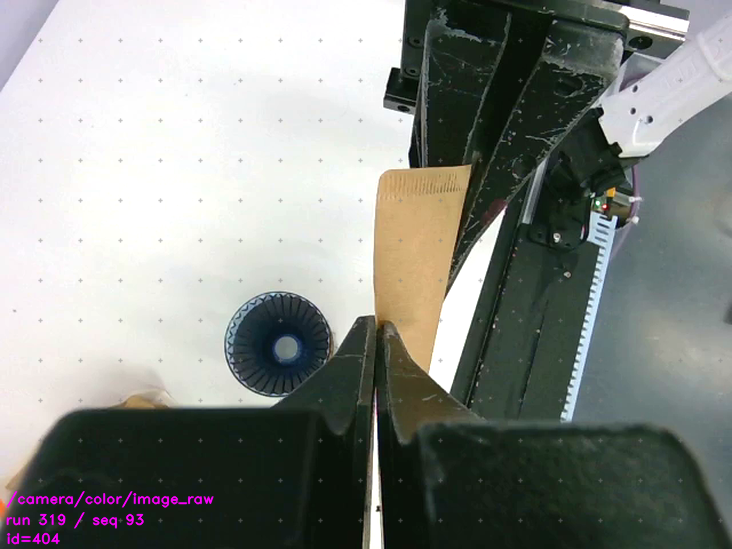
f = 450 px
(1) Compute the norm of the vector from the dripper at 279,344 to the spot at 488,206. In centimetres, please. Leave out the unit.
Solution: 36
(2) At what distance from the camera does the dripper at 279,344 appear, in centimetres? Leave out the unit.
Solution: 48
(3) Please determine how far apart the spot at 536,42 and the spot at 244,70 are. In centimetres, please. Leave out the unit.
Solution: 61
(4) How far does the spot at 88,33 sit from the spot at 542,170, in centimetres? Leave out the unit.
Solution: 68
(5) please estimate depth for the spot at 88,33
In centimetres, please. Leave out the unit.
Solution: 63
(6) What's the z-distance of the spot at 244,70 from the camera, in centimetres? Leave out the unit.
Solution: 64
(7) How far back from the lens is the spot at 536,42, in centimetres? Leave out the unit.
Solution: 12
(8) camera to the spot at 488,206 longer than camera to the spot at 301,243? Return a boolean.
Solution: false
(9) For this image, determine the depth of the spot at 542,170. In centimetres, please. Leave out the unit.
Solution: 63
